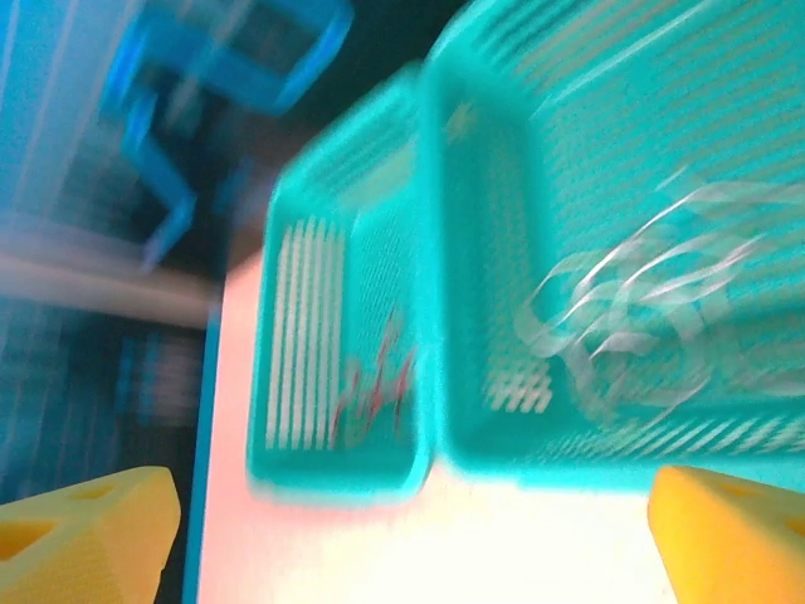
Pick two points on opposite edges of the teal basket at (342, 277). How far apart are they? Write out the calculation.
True span: about 35.9 cm
Edge pixels: (338, 500), (347, 114)
Span in pixels = sqrt((347 - 338)^2 + (500 - 114)^2) = 386 px
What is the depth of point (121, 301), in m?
0.881
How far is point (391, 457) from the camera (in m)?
0.437
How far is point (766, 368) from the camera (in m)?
0.273
